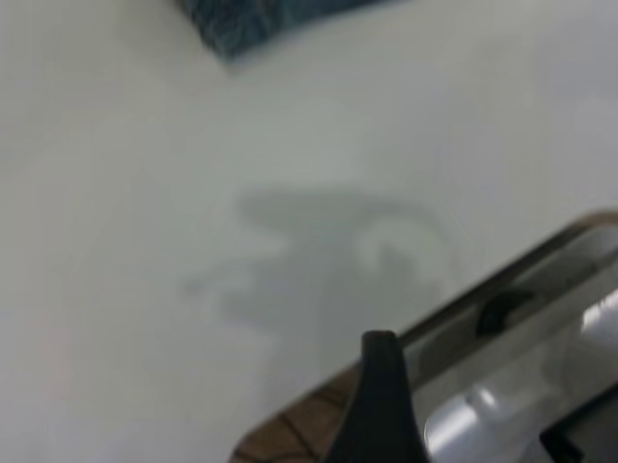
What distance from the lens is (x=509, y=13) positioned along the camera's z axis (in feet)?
1.37

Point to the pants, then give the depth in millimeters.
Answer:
[250,18], 378 millimeters

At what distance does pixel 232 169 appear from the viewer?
38.1 centimetres

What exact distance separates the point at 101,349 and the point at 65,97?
162 mm

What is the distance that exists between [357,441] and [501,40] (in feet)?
1.28

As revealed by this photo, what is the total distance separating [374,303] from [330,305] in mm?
29

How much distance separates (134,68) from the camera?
15.09 inches

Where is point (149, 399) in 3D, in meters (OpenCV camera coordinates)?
(-0.107, 0.104, 0.384)

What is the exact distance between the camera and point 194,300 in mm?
385

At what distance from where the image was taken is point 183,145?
0.38 metres

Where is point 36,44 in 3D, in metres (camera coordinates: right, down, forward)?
(-0.177, -0.123, 0.378)

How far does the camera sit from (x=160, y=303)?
0.38 m

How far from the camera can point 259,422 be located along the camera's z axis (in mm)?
386

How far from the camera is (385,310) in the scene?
394mm

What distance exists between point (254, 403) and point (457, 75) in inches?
10.27
